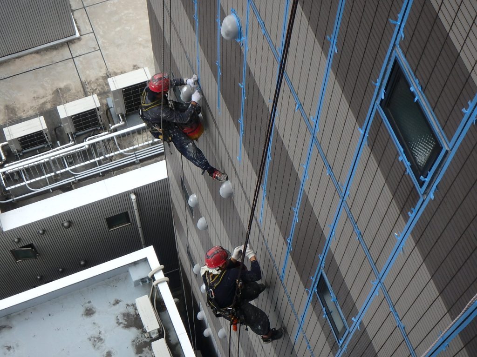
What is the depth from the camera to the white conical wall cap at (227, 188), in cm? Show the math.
Opposite edges: (226, 181), (226, 198)
Actual span parallel to the image plane ≈ 32.2 cm
Span in the image = 198 − 181 = 17 px
Focal length ≈ 560 px
Depth = focal length × actual span / span in the image = 560 × 32.2 / 17 = 1060.7 cm
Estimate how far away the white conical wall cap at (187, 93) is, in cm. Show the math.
Opposite edges: (187, 84), (187, 102)
Actual span parallel to the image plane ≈ 32.9 cm
Span in the image = 102 − 84 = 18 px
Depth = focal length × actual span / span in the image = 560 × 32.9 / 18 = 1023.6 cm
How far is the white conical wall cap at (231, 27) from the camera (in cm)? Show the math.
Opposite edges: (229, 14), (229, 40)
Actual span parallel to the image plane ≈ 35.0 cm
Span in the image = 40 − 14 = 26 px
Depth = focal length × actual span / span in the image = 560 × 35.0 / 26 = 753.8 cm
